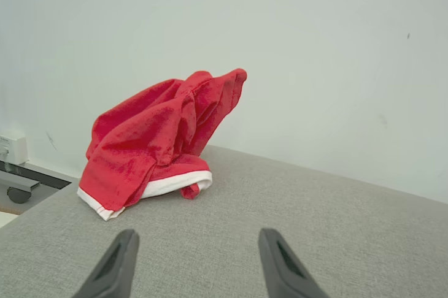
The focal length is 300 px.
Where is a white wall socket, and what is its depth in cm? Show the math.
Pixel: (11, 141)
Edge pixels: (9, 132), (13, 163)
Size in the image = √((13 - 9)² + (163 - 132)²) = 31 px
Physical size ≈ 10.6 cm
Depth = focal length · physical size / size in the image = 300 · 10.6 / 31 = 102.6 cm
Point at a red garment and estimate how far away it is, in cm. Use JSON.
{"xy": [154, 131], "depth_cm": 34.2}
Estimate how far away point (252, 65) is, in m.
0.68
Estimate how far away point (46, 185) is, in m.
1.06
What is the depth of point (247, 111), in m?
0.73
